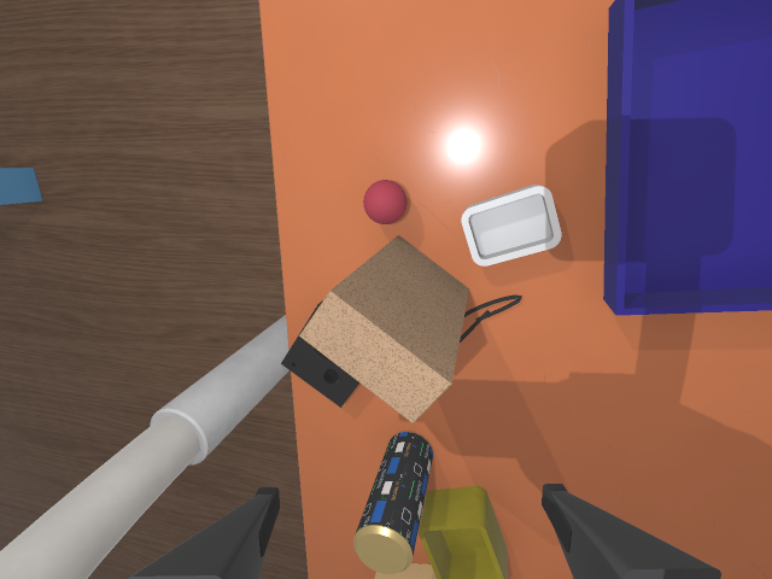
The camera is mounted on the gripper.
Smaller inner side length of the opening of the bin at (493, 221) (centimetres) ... 4.2
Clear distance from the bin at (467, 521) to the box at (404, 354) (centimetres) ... 21.1
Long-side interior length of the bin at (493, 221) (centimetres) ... 6.3
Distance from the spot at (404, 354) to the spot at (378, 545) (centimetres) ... 21.4
